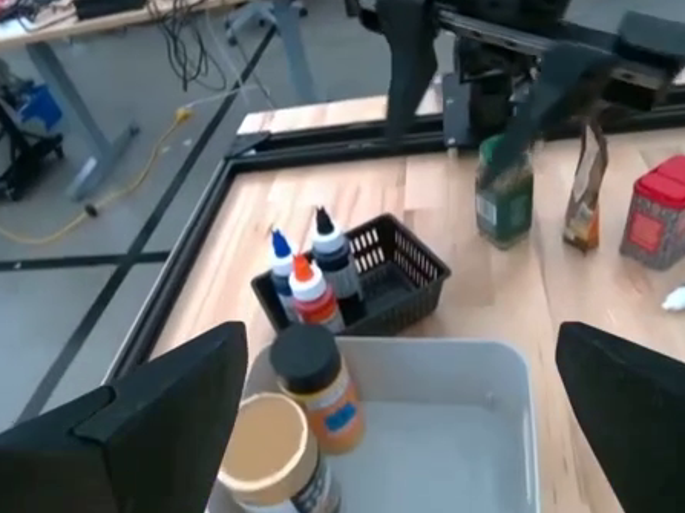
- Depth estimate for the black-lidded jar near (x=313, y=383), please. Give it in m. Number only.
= 0.319
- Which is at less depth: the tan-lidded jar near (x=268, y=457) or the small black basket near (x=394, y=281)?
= tan-lidded jar
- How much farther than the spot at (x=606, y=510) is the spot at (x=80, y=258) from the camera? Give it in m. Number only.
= 1.830
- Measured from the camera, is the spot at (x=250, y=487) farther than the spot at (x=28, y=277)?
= No.
